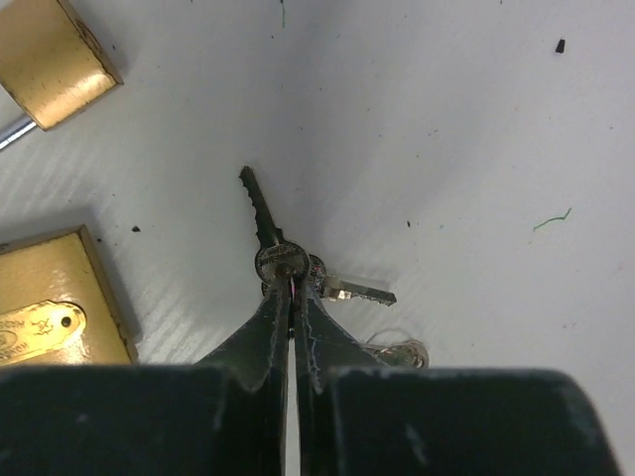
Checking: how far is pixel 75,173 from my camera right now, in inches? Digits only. 5.1
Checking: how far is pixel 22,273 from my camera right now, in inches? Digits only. 4.8
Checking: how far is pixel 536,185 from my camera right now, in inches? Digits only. 6.6
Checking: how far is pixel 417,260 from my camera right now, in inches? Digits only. 6.5
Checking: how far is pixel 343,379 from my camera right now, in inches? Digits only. 1.3
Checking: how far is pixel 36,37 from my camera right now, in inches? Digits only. 4.2
